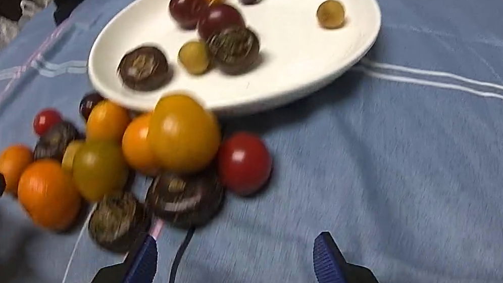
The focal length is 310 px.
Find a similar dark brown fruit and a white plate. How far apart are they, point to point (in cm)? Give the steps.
Similar dark brown fruit: pixel (188, 201), depth ≈ 15.6 cm
White plate: pixel (303, 55), depth ≈ 23.1 cm
Gap in the image plane ≈ 12.8 cm
Depth gap = 23.1 − 15.6 = 7.5 cm
Total distance = √(gap in the image plane² + depth gap²) = √(12.8² + 7.5²) = 14.8 cm
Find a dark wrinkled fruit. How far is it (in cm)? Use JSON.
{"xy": [143, 69], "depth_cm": 22.2}
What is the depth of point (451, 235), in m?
0.129
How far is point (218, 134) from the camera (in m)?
0.154
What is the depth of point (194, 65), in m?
0.225
